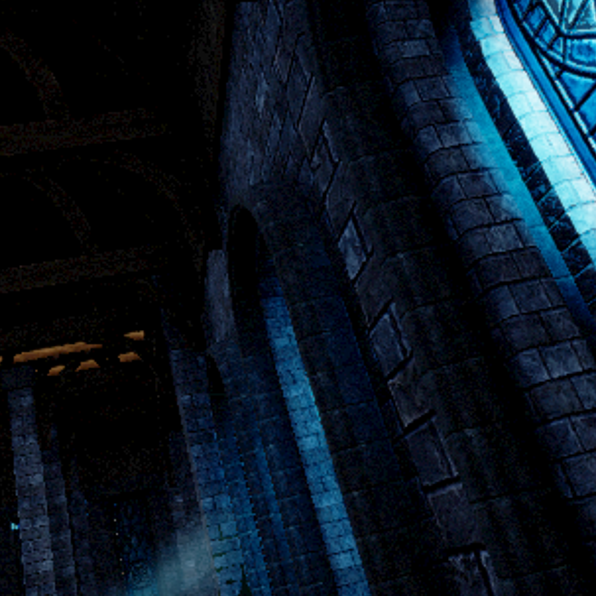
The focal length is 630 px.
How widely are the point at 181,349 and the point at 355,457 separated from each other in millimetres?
7102

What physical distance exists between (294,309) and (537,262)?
5.10ft

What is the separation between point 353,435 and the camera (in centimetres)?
314

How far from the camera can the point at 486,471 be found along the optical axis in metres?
1.88

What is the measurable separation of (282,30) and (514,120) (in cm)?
158

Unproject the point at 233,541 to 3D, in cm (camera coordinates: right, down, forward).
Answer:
(-96, 343, 883)

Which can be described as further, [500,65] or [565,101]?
[500,65]

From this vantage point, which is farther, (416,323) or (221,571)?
(221,571)

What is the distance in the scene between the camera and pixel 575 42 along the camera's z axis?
7.02ft

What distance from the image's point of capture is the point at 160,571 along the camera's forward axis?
18851 millimetres

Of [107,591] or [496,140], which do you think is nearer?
[496,140]

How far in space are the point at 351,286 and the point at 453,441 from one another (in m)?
1.44

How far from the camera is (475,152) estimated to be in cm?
221

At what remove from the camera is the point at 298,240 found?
3.57m

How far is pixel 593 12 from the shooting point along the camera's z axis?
2.05 metres

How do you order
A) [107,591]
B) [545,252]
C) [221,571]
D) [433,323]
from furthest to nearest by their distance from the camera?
[107,591], [221,571], [545,252], [433,323]

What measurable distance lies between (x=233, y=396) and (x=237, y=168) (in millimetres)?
2268

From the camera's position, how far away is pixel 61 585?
45.7 feet

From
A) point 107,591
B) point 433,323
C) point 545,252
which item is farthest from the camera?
point 107,591

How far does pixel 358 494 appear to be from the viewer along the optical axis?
3.04 m

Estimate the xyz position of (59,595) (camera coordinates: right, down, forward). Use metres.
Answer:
(-5.48, 6.79, 13.83)

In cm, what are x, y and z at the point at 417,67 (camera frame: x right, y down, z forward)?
(42, -83, 234)

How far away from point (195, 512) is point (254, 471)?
590 inches
